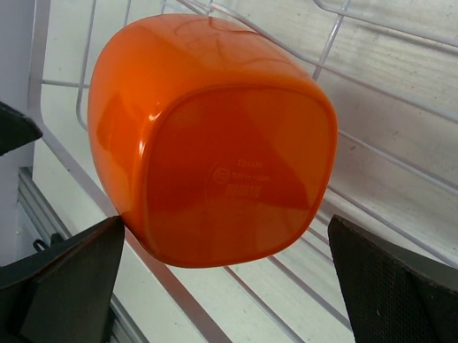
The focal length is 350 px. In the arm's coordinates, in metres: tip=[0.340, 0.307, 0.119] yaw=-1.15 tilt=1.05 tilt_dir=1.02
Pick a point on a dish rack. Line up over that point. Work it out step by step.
Dish rack: at (395, 34)
Where the gripper would land: (223, 214)
Error right in the picture ≈ 0.032 m
Error up in the picture ≈ 0.092 m
Picture right, in the arm's axes = (cos(yaw), sin(yaw)) = (cos(-1.15), sin(-1.15)) = (0.408, -0.913)
Picture up, in the arm's axes = (-sin(yaw), cos(yaw)) = (0.913, 0.408)
Move = error right * picture right + error up * picture up = 0.032 * (0.408, -0.913) + 0.092 * (0.913, 0.408) = (0.097, 0.008) m
New position = tip + move = (0.340, 0.307) + (0.097, 0.008) = (0.437, 0.315) m
Length of the move = sqrt(0.097^2 + 0.008^2) = 0.097 m
Lined up already (within 0.02 m)? 0.097 >= 0.02, so no
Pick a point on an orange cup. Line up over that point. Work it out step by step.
Orange cup: at (213, 132)
Where the gripper would land: (223, 214)
Error right in the picture ≈ 0.022 m (measured in the arm's xy plane; from this camera angle, the point appears left of the landing spot)
Error up in the picture ≈ 0.034 m
Picture right, in the arm's axes = (cos(yaw), sin(yaw)) = (cos(-1.15), sin(-1.15)) = (0.408, -0.913)
Picture up, in the arm's axes = (-sin(yaw), cos(yaw)) = (0.913, 0.408)
Move = error right * picture right + error up * picture up = 0.022 * (0.408, -0.913) + 0.034 * (0.913, 0.408) = (0.040, -0.006) m
New position = tip + move = (0.340, 0.307) + (0.040, -0.006) = (0.380, 0.301) m
Length of the move = sqrt(0.040^2 + (-0.006)^2) = 0.040 m
Lined up already (within 0.02 m)? 0.040 >= 0.02, so no
